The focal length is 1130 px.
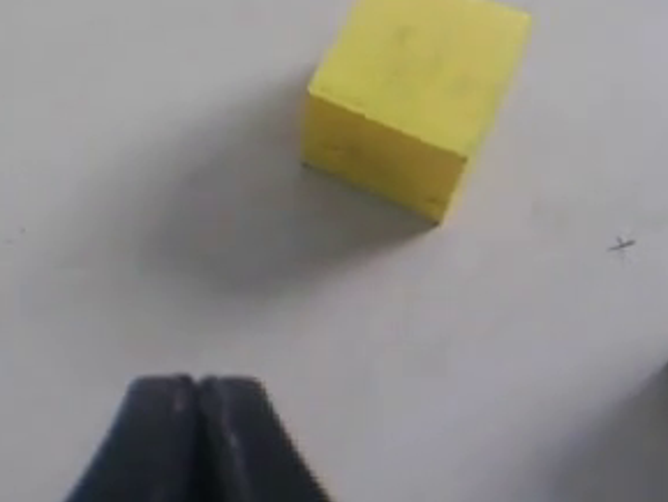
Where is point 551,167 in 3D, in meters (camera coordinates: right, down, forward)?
(0.082, -0.032, 0.448)

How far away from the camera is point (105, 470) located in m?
0.094

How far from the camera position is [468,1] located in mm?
403

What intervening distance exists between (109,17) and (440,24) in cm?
14.6

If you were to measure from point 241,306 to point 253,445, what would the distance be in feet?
1.056

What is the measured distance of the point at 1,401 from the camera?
404 millimetres

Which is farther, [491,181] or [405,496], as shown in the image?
[491,181]

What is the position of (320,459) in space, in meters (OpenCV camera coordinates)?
(-0.005, 0.072, 0.404)

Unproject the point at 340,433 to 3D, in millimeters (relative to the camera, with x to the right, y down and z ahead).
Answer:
(2, 63, 408)

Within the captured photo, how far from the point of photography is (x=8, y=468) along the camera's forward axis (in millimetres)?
396

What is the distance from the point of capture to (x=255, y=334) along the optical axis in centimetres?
41.8

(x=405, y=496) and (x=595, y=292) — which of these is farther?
(x=595, y=292)

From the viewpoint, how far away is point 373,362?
1.369ft

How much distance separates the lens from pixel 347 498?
0.401 m

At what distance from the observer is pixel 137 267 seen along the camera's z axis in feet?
1.393

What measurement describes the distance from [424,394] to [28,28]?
0.712ft

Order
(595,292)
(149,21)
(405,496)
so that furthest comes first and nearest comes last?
1. (149,21)
2. (595,292)
3. (405,496)

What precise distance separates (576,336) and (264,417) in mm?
332

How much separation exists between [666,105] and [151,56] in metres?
0.203

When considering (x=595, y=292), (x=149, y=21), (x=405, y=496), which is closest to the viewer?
(x=405, y=496)

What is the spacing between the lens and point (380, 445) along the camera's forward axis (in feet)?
1.337

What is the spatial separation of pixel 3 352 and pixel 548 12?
0.255 m

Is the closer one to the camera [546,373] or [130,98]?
[546,373]
